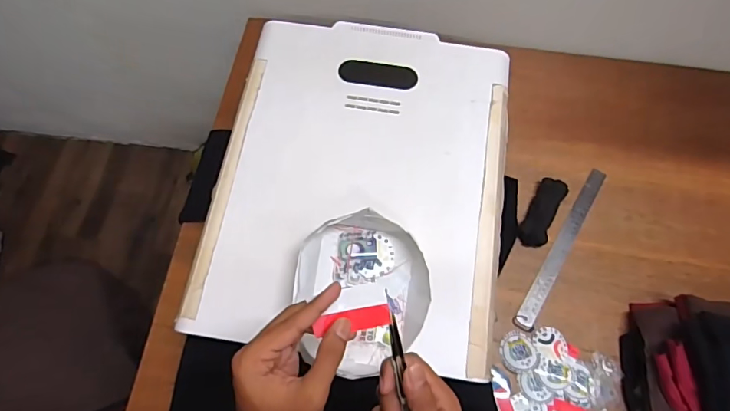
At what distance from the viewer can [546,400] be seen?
69.0cm

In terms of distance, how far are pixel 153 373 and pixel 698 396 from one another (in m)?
0.792

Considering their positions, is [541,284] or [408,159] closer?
[408,159]

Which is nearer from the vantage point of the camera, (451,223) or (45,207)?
(451,223)

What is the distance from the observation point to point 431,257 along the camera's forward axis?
23.98 inches

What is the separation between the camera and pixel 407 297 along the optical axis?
0.583m

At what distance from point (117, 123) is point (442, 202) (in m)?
1.567

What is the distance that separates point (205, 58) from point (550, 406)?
62.27 inches

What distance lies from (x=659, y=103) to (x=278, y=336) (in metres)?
0.891

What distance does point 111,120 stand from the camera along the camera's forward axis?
5.724ft

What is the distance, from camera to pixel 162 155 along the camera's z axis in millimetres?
1786

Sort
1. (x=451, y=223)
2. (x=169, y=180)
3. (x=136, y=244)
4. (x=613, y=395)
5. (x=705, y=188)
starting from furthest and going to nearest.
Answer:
(x=169, y=180) > (x=136, y=244) > (x=705, y=188) > (x=613, y=395) > (x=451, y=223)

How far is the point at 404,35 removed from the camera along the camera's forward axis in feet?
2.424

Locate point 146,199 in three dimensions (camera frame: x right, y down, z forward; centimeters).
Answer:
(-82.7, -2.2, 172.0)

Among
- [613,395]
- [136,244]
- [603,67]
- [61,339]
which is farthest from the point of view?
[136,244]

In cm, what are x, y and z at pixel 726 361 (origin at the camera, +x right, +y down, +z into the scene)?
(51.1, 22.1, 64.3)

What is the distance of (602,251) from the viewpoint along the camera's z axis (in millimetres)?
777

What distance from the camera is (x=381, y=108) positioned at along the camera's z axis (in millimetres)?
689

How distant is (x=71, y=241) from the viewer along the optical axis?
1642 mm

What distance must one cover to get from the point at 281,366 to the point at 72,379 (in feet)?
2.901

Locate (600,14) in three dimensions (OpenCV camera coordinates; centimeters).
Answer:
(48.6, -39.4, 93.8)

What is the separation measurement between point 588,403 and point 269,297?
1.667 feet
